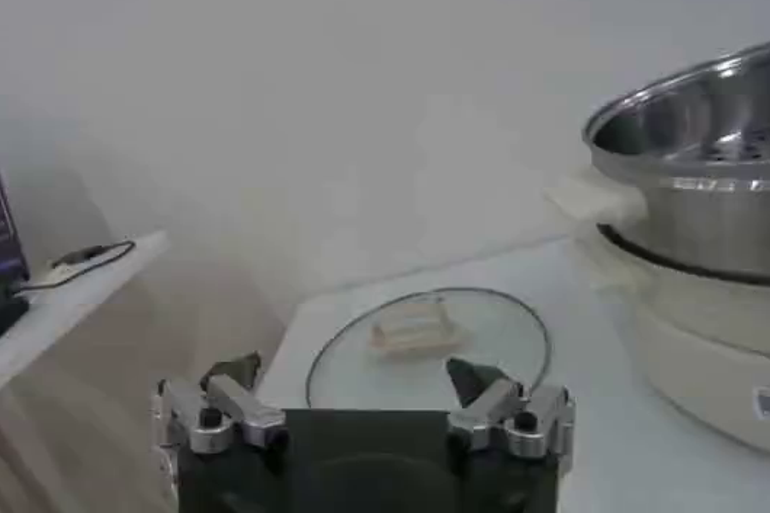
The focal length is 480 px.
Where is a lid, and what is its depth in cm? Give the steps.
Position in the image: (381, 361)
Edge pixels: (326, 348), (548, 348)
Apparent span = 548 - 326 = 222 px
Real span ≈ 28.4 cm
Distance = focal length × real span / apparent span = 480 × 28.4 / 222 = 61.4 cm
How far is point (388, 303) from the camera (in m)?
0.72
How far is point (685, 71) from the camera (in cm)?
43.3
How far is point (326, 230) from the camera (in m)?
0.79
